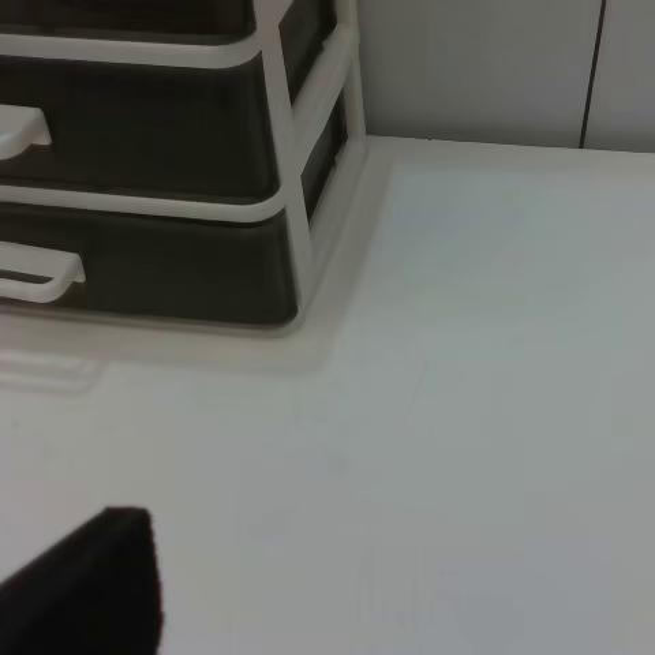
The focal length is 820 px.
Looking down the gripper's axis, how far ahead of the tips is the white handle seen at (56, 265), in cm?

That'd be 35.7 cm.

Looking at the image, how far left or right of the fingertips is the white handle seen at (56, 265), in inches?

8.7 in to the left.

